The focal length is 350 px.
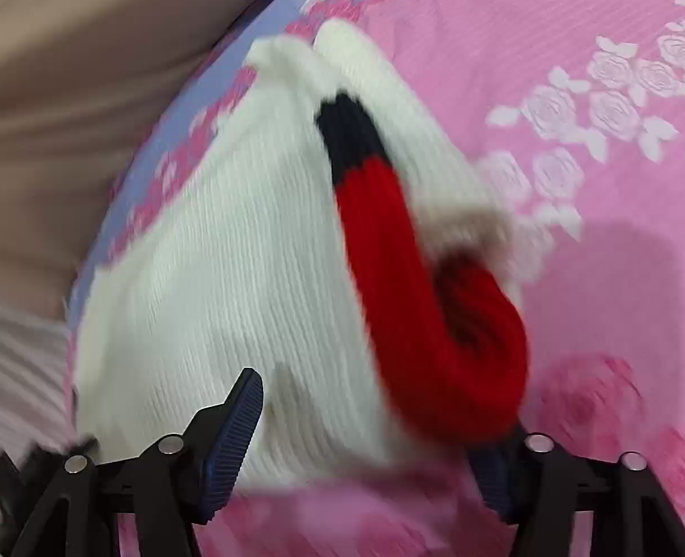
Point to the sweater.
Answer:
[238,275]

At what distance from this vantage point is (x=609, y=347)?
0.086 m

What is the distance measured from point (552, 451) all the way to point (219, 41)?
66.3 centimetres

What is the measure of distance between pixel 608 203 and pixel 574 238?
0.76 inches

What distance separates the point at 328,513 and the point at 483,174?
6.35 inches

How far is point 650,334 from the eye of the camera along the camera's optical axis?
78mm

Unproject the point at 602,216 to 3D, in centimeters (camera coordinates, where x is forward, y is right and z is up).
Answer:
(9.6, 9.0, 2.2)

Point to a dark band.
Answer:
(345,132)

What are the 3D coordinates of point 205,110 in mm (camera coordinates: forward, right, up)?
(354, -160, 195)

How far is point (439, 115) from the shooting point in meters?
0.149

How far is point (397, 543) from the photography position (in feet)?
0.362

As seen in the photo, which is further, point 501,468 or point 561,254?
point 561,254

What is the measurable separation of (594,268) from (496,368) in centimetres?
5.2

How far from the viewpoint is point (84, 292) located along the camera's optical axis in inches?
22.28

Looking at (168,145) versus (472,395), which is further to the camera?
(168,145)

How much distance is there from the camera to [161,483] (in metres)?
0.062

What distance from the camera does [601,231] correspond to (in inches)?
3.77

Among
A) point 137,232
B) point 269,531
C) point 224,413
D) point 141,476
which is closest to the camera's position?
point 141,476

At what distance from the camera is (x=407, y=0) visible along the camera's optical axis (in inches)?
7.50

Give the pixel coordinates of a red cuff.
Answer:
(441, 336)
